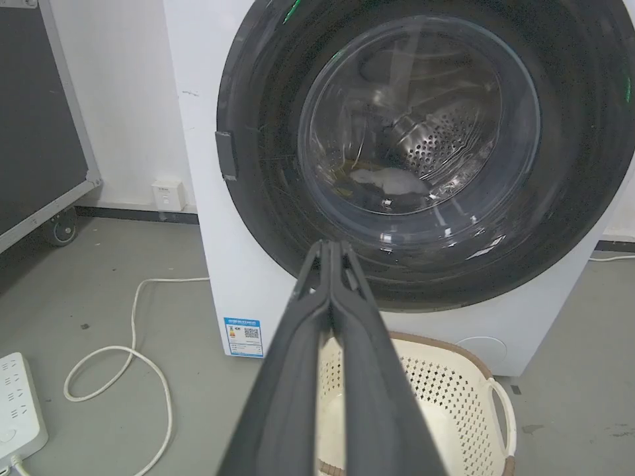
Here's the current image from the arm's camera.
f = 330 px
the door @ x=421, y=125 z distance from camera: 17.0 inches
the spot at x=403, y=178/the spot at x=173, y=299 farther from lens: The spot at x=173, y=299
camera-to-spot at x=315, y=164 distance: 18.3 inches
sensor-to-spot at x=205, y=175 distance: 18.1 inches
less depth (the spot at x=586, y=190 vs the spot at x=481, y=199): The spot at x=586, y=190
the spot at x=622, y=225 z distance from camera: 39.1 inches
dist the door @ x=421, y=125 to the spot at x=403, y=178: 3.2 inches
